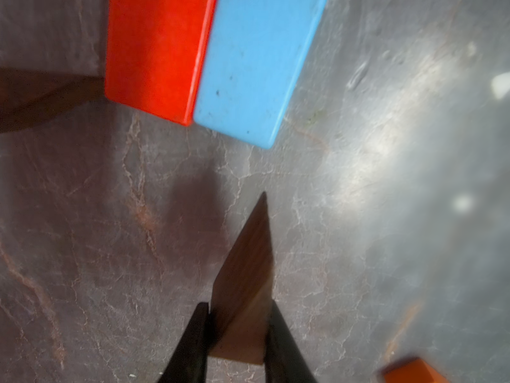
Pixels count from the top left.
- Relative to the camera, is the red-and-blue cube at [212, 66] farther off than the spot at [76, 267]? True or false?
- False
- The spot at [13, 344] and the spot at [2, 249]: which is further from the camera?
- The spot at [13, 344]
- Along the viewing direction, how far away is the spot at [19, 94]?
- About 0.065m
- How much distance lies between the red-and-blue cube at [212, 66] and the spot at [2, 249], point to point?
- About 0.184m
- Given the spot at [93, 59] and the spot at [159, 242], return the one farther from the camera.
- The spot at [159, 242]
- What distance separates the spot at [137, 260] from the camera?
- About 0.129m
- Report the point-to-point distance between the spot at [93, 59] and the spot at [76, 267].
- About 0.121m
